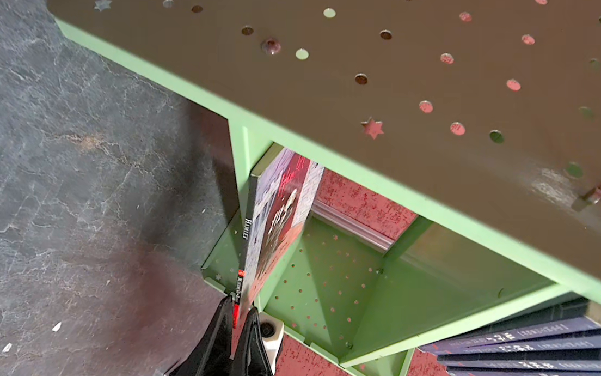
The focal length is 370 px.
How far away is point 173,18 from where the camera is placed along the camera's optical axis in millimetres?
180

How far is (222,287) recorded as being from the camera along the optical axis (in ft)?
2.014

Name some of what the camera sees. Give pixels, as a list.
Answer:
- red-pink illustrated book (281, 210)

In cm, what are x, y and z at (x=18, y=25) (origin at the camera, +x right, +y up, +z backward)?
(-14.3, 7.7, -17.4)

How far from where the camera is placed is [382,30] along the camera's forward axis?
0.605ft

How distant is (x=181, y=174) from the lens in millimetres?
407

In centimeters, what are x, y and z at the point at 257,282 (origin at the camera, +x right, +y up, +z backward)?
(-4.1, -8.0, -33.2)

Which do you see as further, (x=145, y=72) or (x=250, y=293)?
(x=250, y=293)

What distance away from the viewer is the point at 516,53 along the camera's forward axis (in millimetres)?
182

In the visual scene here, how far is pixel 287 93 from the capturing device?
0.163 meters

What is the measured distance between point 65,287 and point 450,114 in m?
0.316

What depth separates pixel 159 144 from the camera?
0.340 metres

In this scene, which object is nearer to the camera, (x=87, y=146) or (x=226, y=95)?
(x=226, y=95)

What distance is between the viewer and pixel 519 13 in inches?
7.67

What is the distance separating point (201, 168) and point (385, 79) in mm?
325

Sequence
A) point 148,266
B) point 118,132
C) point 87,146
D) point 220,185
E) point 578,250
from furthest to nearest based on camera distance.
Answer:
1. point 220,185
2. point 148,266
3. point 118,132
4. point 87,146
5. point 578,250

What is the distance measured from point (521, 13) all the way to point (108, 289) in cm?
39.3

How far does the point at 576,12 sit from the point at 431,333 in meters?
0.191
